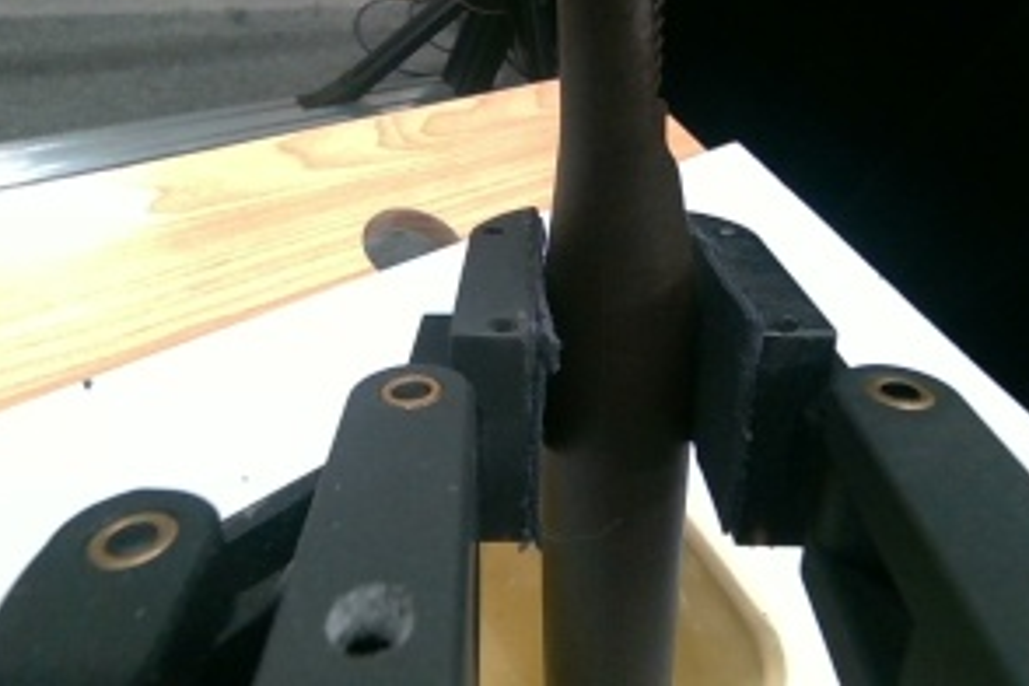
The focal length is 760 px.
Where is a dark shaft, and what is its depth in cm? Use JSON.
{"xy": [617, 264], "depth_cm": 8.7}
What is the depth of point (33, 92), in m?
1.19
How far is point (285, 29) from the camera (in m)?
1.53
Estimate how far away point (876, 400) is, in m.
0.07
